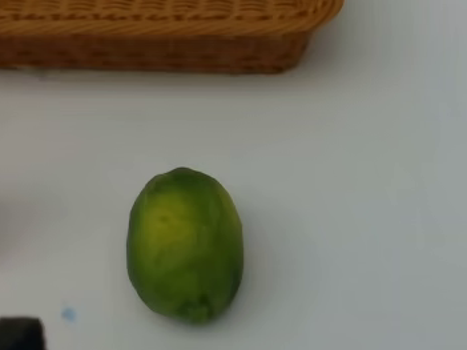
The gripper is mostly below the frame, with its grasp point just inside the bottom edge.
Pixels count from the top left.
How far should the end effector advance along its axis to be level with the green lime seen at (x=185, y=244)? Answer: Roughly 23.8 cm ahead of the tips.
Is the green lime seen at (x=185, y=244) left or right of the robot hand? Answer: Easy: left.
